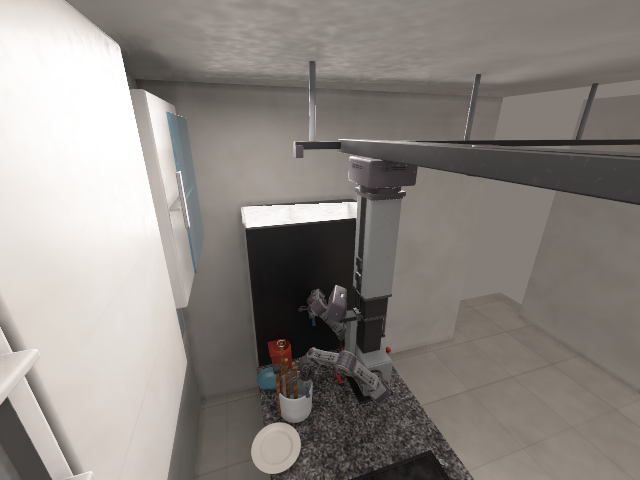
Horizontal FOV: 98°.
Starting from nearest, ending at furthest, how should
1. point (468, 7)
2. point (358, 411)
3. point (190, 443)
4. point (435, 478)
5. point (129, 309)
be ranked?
point (129, 309) → point (468, 7) → point (435, 478) → point (358, 411) → point (190, 443)

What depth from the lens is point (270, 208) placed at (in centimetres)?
218.3

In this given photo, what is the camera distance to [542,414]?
2670 mm

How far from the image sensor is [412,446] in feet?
4.934

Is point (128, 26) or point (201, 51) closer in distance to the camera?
point (128, 26)

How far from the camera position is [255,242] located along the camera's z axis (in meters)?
1.777

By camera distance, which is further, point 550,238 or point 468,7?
point 550,238

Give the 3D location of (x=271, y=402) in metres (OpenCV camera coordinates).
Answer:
(-0.302, 1.013, 1.747)

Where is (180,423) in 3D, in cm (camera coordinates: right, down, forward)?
(-98.0, 128.9, 196.9)

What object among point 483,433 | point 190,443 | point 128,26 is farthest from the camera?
point 483,433

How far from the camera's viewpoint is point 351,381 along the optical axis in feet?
6.150

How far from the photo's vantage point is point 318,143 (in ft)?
4.801

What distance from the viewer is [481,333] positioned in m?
3.748

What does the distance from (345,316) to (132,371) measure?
1.042 m

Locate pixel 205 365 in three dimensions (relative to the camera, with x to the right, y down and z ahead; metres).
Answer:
(-1.093, 1.198, 2.675)

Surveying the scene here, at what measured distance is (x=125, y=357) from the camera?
0.515m

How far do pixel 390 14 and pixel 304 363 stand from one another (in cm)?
146.3

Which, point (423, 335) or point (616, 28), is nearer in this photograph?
point (616, 28)

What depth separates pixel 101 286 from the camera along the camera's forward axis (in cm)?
45.6

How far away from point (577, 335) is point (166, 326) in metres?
4.465

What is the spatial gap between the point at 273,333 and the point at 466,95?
8.639ft

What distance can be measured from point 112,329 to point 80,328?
0.324 ft

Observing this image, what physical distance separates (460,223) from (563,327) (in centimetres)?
205.7
